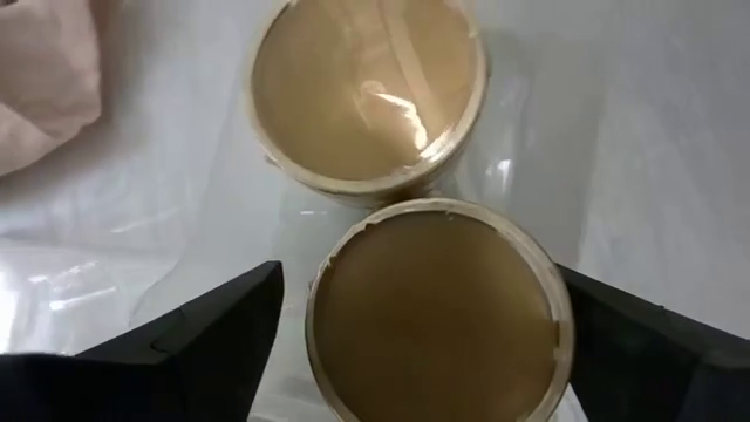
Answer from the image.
the pink cloth located at (50,101) sideways correction ... Left 19cm.
the wide tan-topped jar located at (438,324) observed depth ... 8cm.
